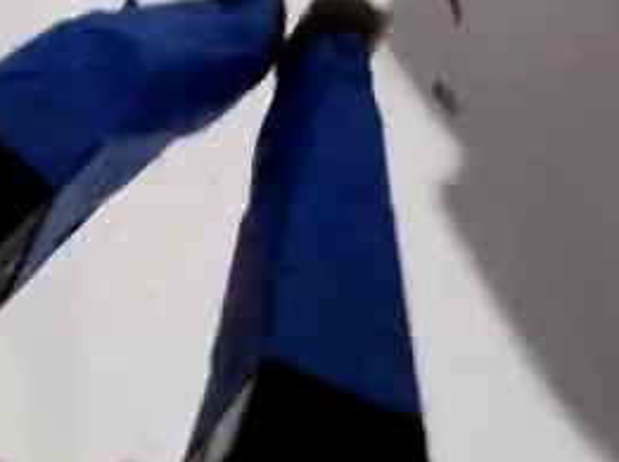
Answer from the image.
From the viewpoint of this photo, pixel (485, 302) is 18.9cm away.
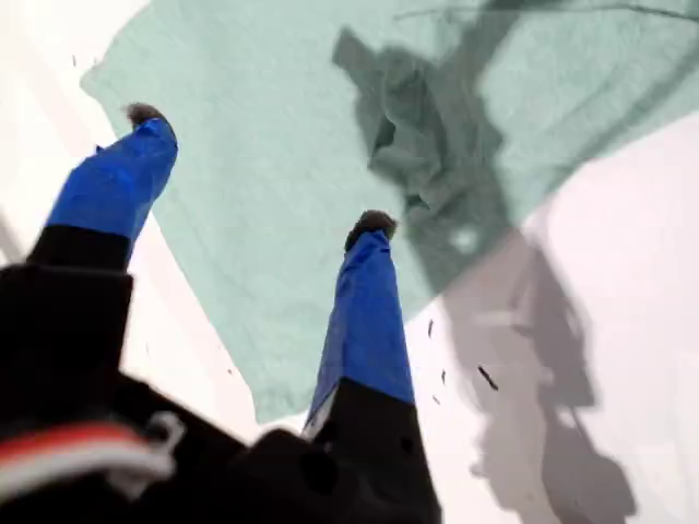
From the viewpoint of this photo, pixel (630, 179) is 23.6cm away.
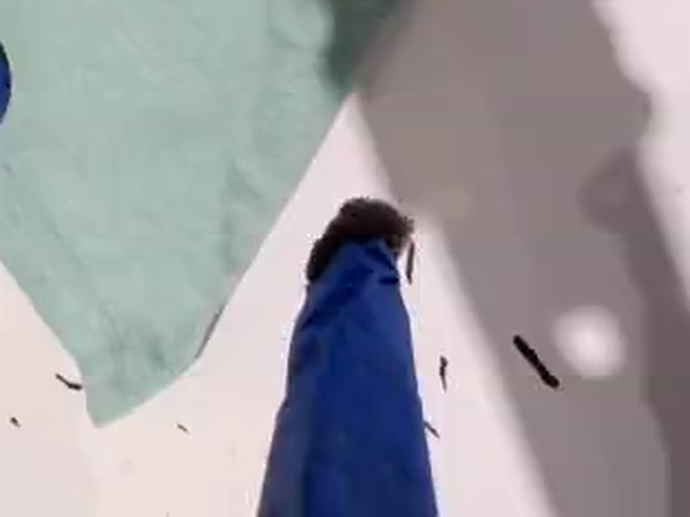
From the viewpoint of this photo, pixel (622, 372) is 26.6cm away.
